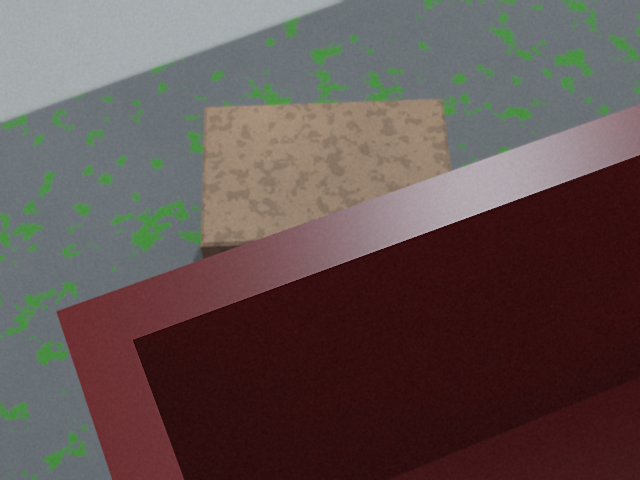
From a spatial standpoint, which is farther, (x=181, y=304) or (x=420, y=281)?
(x=420, y=281)

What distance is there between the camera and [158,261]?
1.120 ft

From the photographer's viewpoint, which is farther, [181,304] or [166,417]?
[166,417]

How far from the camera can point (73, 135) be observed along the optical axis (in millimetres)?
367

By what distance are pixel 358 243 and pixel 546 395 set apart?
0.379 feet

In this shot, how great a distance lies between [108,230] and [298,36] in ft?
0.316

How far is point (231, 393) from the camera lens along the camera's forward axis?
0.223 meters

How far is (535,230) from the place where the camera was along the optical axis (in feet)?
0.717

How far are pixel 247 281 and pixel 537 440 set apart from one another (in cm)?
13.7

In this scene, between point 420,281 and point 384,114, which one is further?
point 384,114

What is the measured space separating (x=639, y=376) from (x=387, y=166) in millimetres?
91

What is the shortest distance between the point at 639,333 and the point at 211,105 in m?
0.159

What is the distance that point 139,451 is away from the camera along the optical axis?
18.1 cm

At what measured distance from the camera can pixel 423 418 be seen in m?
0.275

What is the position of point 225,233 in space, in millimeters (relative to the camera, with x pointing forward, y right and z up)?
(293, -24, 2)

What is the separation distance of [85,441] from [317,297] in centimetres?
13.0

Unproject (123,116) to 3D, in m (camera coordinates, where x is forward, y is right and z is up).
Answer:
(0.371, -0.064, 0.040)

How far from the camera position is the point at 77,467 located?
0.307 metres

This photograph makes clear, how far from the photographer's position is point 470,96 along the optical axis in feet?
1.225

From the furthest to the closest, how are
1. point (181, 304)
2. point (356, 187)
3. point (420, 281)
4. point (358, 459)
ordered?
point (356, 187), point (358, 459), point (420, 281), point (181, 304)

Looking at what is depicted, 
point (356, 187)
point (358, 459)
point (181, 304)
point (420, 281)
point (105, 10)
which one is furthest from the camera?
point (105, 10)

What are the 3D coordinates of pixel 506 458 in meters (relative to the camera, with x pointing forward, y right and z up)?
(0.303, 0.049, -0.058)

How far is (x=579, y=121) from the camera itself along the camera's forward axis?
367 millimetres
